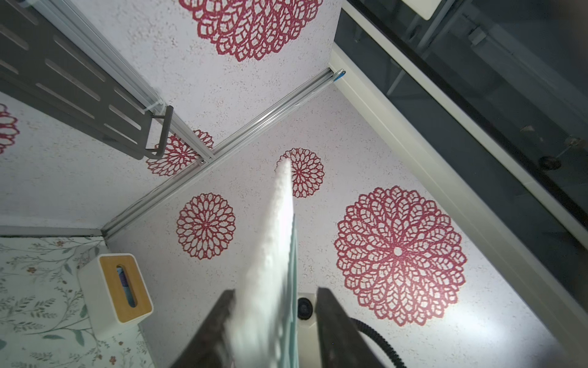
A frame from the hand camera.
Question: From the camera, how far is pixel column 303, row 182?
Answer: 69.4 centimeters

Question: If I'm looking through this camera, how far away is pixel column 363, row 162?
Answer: 67.8 centimeters

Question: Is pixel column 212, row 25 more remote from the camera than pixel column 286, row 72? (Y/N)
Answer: N

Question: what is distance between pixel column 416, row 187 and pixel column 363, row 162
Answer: 17.1 centimeters

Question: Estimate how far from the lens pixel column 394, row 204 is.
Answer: 63.4 centimeters

